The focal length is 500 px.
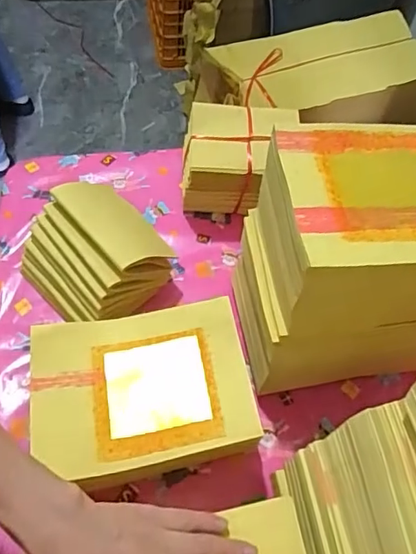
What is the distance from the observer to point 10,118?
1.797 m

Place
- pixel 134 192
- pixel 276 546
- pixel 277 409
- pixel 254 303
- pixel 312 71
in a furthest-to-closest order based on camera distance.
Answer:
pixel 312 71 → pixel 134 192 → pixel 277 409 → pixel 254 303 → pixel 276 546

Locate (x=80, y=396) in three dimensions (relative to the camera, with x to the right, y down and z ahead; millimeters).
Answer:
(-134, 120, 550)

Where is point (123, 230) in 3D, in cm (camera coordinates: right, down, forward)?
(-10.9, -6.3, 63.9)

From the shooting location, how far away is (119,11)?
199.5 centimetres

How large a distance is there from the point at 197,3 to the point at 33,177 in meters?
1.019

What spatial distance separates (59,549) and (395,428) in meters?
0.258

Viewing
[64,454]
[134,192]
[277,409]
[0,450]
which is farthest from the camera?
[134,192]

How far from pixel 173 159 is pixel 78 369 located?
0.396 m

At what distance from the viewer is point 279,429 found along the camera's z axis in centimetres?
65.3

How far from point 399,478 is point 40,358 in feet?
1.185

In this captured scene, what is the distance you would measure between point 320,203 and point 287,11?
0.950 metres

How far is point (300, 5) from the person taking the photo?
114.3 centimetres

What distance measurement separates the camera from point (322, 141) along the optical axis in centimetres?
47.2

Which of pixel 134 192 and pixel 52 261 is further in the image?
pixel 134 192

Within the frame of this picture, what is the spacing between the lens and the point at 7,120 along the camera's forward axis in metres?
1.809

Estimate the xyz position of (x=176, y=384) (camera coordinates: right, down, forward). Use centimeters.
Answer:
(-3.5, 11.1, 56.7)

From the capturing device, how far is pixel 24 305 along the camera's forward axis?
0.692 metres

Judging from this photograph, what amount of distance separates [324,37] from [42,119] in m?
1.203

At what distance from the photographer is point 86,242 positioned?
2.003 feet

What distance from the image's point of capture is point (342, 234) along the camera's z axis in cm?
43.0

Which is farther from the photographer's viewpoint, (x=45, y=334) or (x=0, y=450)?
(x=45, y=334)

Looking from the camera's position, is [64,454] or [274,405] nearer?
[64,454]
